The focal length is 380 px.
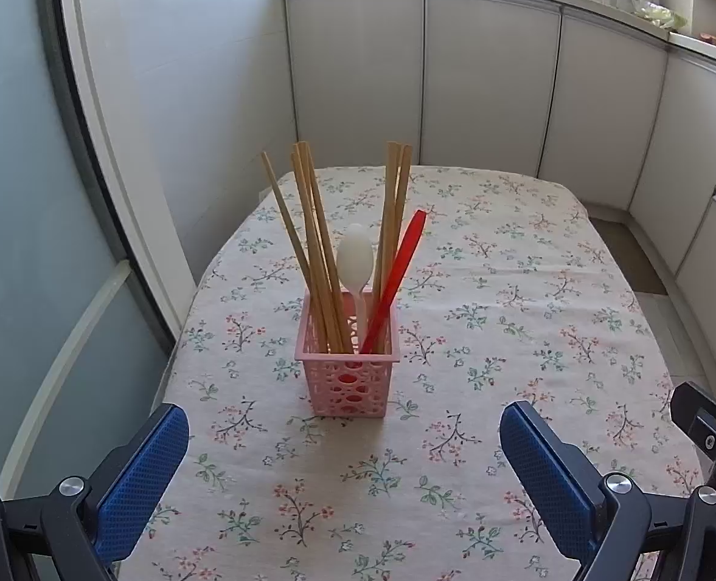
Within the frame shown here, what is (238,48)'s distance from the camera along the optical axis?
0.67 meters

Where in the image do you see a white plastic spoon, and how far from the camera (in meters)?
(356, 263), 0.302 meters

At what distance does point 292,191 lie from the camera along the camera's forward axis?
646mm

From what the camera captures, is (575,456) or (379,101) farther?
(379,101)

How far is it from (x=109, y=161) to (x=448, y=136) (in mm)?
1017

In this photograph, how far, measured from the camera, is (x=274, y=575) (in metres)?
0.23

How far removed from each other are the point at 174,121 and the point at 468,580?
27.99 inches

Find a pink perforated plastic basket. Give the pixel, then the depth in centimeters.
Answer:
(348, 375), 28.7 centimeters

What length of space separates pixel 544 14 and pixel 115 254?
1155 mm

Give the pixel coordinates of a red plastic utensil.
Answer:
(396, 281)

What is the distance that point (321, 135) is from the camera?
1.14 m

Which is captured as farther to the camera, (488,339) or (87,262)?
(488,339)

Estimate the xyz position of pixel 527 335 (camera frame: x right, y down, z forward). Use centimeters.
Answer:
(20.0, 5.2, 40.7)

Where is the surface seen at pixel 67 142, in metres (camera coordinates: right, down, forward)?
(-0.243, -0.127, 0.227)

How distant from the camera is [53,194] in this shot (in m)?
0.22

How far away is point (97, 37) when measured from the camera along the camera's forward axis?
200 mm

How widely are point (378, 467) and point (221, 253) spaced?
375 mm

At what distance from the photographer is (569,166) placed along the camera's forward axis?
3.442 feet

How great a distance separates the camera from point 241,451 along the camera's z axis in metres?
0.31

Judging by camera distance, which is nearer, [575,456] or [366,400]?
[575,456]
